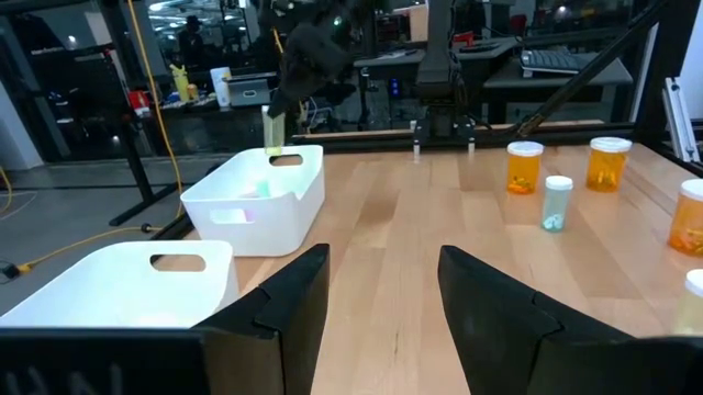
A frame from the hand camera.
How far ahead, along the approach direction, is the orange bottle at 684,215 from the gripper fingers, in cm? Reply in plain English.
23.6 cm or so.
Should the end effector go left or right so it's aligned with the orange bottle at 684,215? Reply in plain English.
right
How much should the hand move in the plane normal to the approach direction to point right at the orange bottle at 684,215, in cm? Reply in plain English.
You'd move 32.5 cm right and 8.1 cm down.
